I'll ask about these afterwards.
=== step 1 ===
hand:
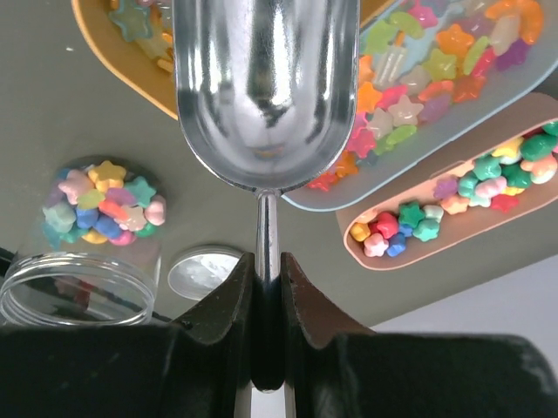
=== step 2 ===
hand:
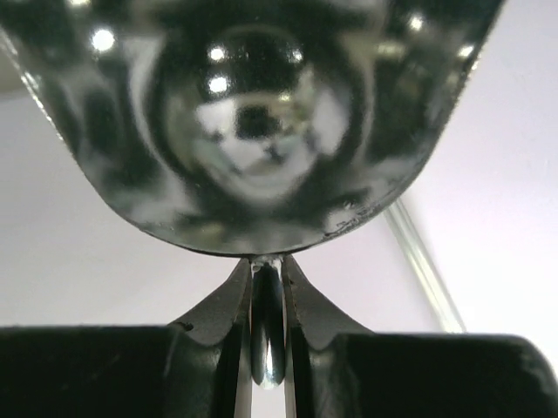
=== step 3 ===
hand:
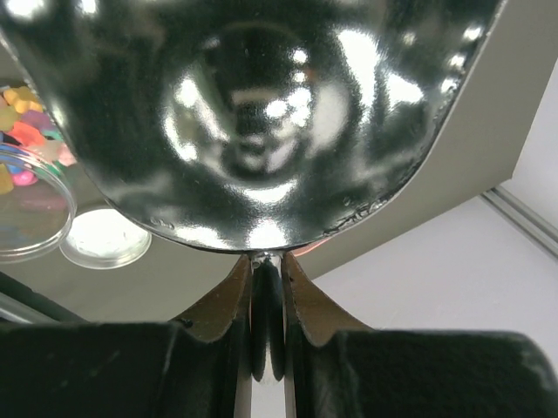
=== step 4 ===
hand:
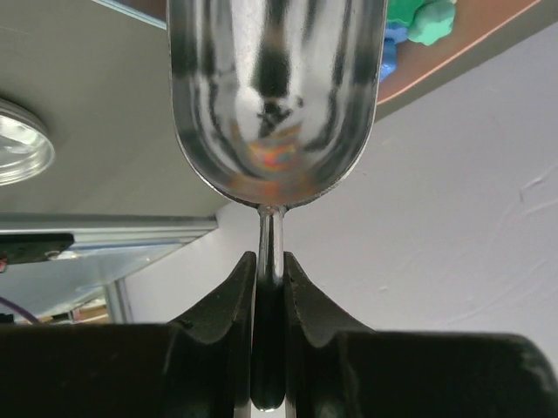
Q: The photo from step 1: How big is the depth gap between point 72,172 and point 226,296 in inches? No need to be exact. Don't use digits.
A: Six inches.
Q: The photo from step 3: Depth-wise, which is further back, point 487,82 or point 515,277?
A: Point 515,277.
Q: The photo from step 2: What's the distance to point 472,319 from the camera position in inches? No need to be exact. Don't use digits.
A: Twenty-eight inches.
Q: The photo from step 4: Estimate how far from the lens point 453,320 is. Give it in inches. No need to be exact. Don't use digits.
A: Fourteen inches.
